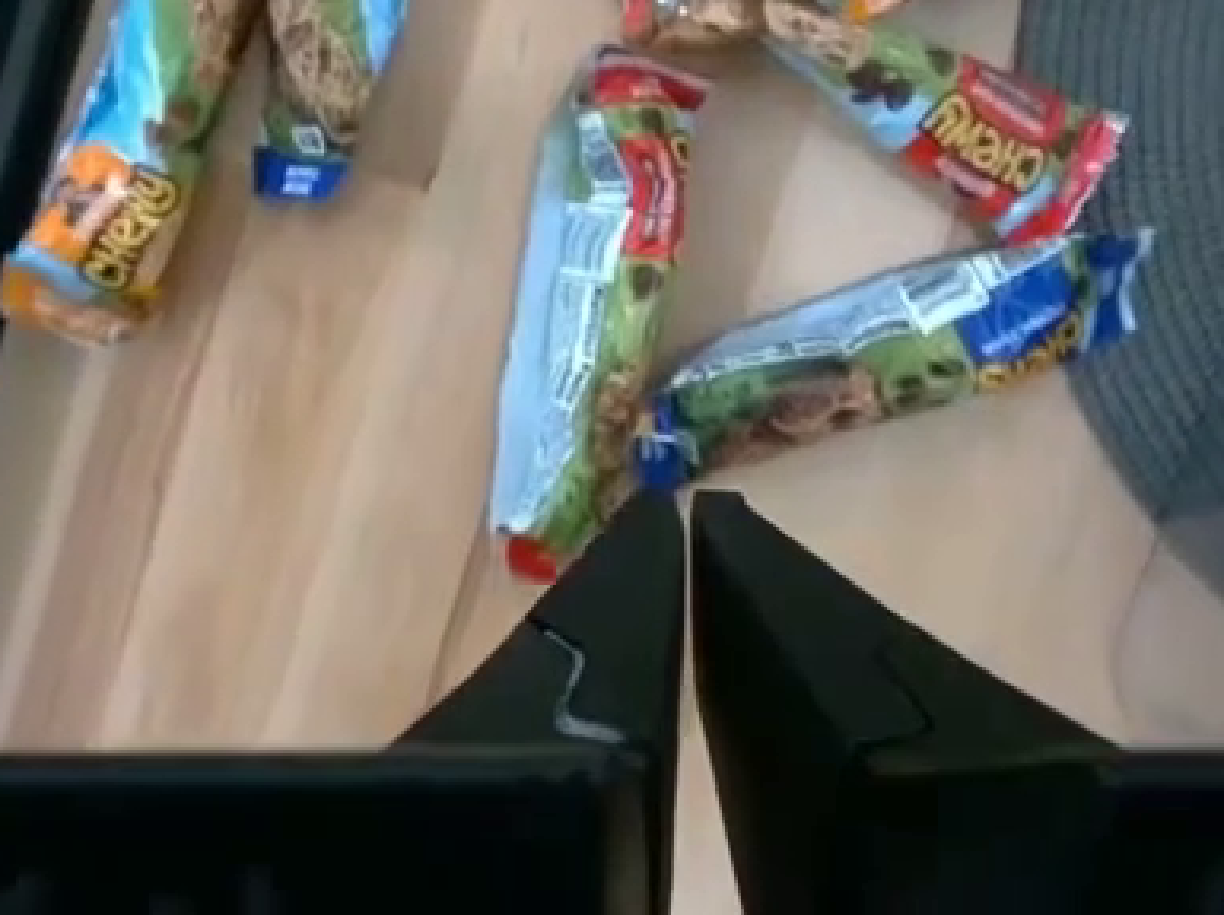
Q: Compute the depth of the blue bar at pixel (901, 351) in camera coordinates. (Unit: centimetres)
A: That's 25.0 cm.
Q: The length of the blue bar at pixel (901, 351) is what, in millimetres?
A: I'd guess 129 mm.
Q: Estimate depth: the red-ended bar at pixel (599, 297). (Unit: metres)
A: Estimated at 0.247 m.
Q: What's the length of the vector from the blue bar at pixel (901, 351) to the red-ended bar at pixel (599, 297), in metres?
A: Somewhere around 0.075 m.
